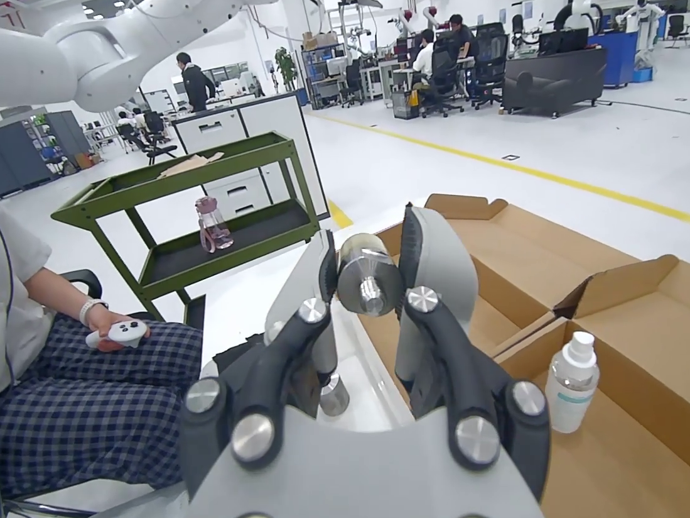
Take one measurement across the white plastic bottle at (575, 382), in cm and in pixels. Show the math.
True size ≈ 4.1 cm
Edges: (548, 377), (596, 387)
Size in the image = √((596 − 548)² + (387 − 377)²) = 49 px
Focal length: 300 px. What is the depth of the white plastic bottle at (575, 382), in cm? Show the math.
Depth = focal length × true size ÷ size in the image = 300 × 4.1 ÷ 49 = 25.1 cm
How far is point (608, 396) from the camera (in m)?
0.315
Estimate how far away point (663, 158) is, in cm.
207.2
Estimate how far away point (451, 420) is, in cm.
6.1
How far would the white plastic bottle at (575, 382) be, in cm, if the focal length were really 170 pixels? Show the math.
Depth = focal length × true size ÷ size in the image = 170 × 4.1 ÷ 49 = 14.2 cm
